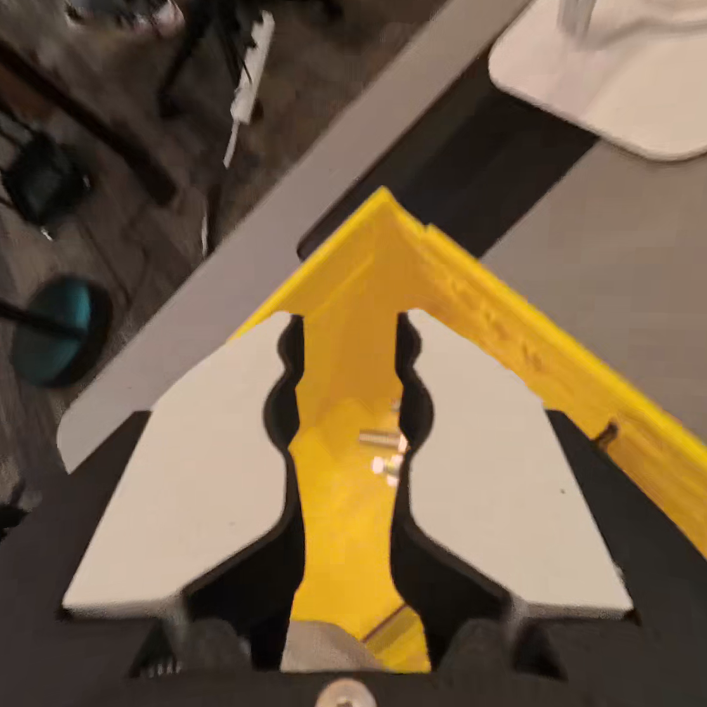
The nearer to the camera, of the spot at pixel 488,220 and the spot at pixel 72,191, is the spot at pixel 488,220.
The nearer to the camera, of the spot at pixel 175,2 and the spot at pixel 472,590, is the spot at pixel 472,590.
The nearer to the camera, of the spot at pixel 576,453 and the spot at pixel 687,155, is the spot at pixel 576,453.
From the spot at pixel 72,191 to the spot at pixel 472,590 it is 212 cm.
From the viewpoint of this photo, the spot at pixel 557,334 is 19 cm away.
